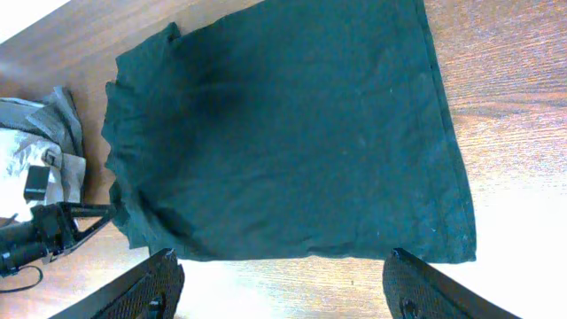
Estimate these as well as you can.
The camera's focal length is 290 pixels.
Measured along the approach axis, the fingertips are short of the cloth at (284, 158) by 0.286 m.
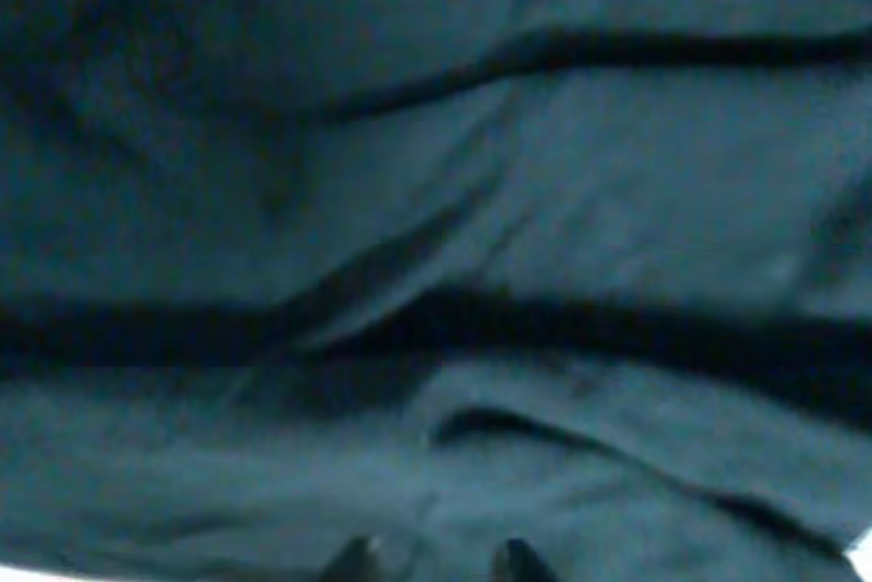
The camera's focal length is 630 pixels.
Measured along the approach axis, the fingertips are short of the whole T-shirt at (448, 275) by 0.072 m.
